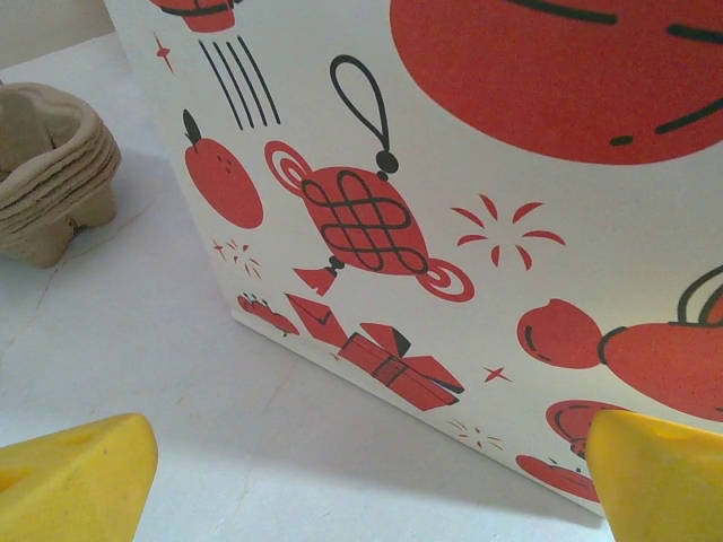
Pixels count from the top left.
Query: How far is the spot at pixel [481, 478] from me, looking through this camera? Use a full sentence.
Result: Looking through the camera, the spot at pixel [481, 478] is about 7.5 inches away.
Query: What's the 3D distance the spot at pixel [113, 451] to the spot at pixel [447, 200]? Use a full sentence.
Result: Measured in 3D, the distance from the spot at pixel [113, 451] to the spot at pixel [447, 200] is 3.3 inches.
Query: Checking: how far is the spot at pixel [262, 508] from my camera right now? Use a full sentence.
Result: The spot at pixel [262, 508] lies at roughly 7.4 inches from the camera.
